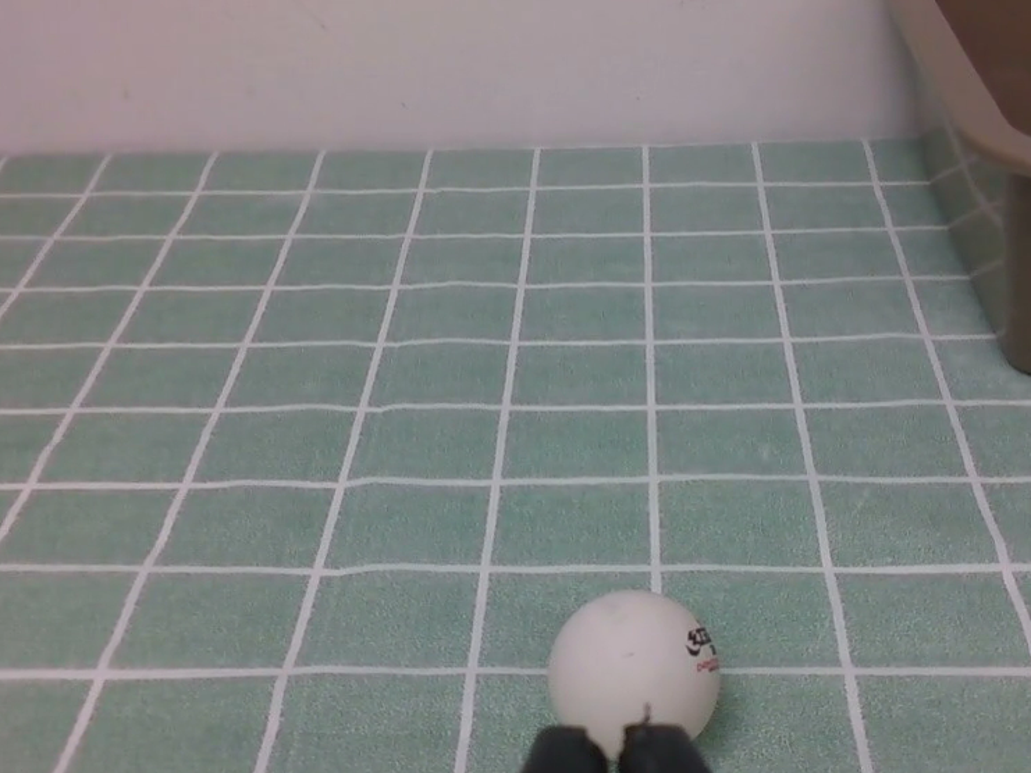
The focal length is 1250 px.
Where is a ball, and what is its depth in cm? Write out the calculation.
Position in the image: (636, 658)
Endpoints: (550, 693), (714, 646)
Span in pixels = √((714 - 550)² + (693 - 646)²) = 171 px
Actual span ≈ 3.8 cm
Depth = focal length · actual span / span in pixels = 1250 · 3.8 / 171 = 27.8 cm
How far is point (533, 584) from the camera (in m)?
0.330
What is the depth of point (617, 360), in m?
0.411
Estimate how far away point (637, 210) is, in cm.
49.2
